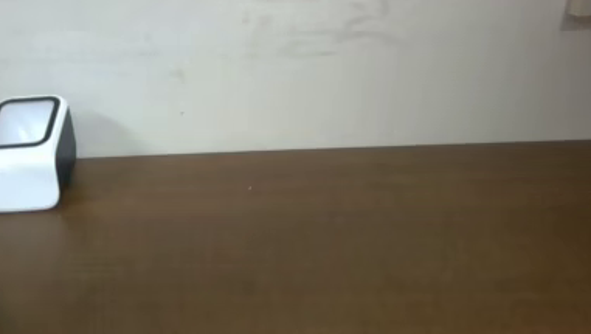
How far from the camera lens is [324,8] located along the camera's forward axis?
0.568 m

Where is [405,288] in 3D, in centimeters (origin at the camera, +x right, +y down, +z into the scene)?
(8.2, 9.2, 39.3)

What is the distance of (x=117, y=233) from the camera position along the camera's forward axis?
0.455m

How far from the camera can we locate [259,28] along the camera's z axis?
1.871 ft

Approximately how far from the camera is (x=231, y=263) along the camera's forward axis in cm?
41.7

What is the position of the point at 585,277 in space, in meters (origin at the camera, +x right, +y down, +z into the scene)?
(0.216, 0.084, 0.412)

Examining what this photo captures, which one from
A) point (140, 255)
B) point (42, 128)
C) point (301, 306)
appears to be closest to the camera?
point (301, 306)

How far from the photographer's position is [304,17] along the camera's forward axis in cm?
57.0

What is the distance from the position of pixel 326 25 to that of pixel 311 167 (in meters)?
0.155

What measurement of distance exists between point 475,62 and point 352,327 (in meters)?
0.376

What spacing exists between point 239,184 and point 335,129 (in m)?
0.147

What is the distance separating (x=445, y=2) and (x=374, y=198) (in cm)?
22.4

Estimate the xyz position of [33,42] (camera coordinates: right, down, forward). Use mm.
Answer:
(-303, -145, 554)

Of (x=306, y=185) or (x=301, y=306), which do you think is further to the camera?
(x=306, y=185)

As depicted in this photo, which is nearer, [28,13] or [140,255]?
[140,255]

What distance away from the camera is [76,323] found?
1.122 ft

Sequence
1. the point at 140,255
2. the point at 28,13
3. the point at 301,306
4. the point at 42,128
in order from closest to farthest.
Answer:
the point at 301,306
the point at 140,255
the point at 42,128
the point at 28,13

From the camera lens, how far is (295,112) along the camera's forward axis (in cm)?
61.7

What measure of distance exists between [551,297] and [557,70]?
323 mm

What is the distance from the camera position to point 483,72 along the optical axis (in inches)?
24.16

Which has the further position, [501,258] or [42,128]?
[42,128]

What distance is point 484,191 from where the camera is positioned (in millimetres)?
536

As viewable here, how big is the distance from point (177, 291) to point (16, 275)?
0.481ft
